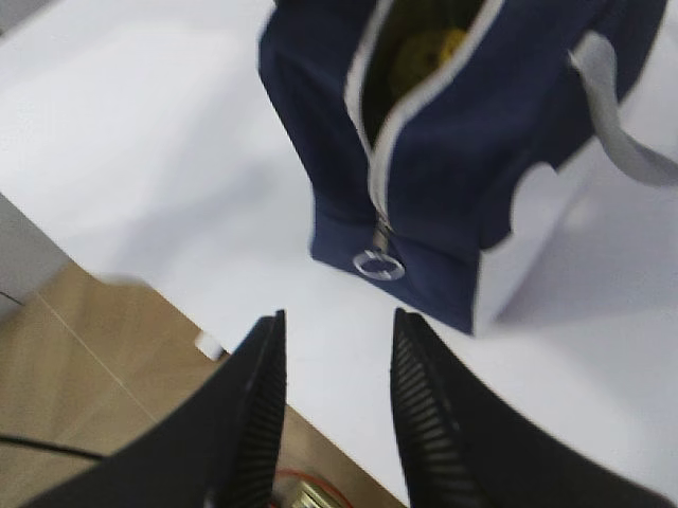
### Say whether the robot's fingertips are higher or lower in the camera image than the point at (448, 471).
higher

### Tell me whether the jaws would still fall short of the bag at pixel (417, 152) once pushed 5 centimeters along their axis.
yes

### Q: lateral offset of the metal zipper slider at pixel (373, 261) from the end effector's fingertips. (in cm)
right by 2.7 centimeters

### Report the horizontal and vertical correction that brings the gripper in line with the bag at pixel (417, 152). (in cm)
right by 3.6 centimeters, up by 1.5 centimeters

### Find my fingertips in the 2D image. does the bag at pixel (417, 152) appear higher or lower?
higher

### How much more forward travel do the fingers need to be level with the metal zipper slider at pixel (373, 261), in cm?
19.7 centimeters

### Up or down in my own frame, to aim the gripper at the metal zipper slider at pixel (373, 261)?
down

